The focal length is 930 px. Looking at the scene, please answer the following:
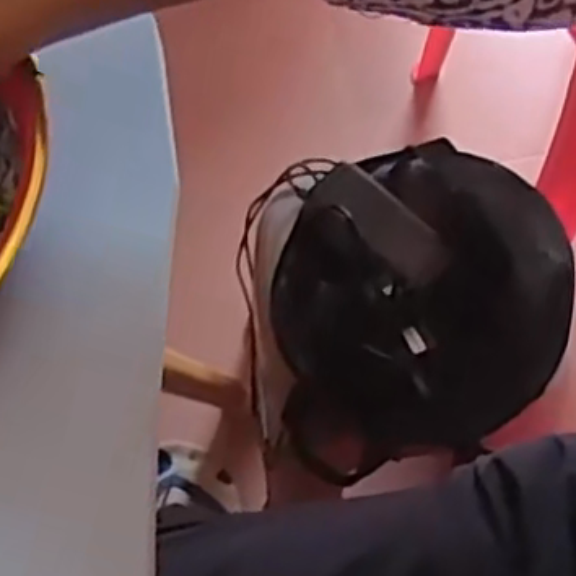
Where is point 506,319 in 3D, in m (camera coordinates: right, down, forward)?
(0.174, 0.025, 0.735)

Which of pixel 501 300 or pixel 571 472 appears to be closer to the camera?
pixel 571 472

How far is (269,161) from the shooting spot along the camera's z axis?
1750 millimetres

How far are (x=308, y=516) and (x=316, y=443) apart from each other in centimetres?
31.2

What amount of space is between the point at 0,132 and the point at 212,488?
74.3 centimetres

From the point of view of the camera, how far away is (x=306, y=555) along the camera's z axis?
1.515ft

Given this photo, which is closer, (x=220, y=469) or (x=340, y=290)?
(x=340, y=290)

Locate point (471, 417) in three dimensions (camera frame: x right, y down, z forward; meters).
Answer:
(0.146, 0.103, 0.736)

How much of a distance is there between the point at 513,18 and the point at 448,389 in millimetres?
435

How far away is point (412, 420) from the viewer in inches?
29.45

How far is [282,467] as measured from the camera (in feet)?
2.829

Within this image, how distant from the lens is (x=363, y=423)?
2.502 ft

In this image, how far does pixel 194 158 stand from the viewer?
172.7 cm

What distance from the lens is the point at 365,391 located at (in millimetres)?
737

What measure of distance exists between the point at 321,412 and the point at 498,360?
15.1 centimetres

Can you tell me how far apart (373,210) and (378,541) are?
0.388 m

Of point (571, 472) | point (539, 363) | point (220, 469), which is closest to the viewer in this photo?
point (571, 472)

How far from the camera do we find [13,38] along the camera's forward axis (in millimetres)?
335

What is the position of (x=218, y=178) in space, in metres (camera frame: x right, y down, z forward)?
(-0.130, -0.207, 1.764)

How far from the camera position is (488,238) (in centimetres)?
76.1

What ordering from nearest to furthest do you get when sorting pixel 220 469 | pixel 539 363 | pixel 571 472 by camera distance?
1. pixel 571 472
2. pixel 539 363
3. pixel 220 469

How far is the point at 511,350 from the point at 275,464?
261mm
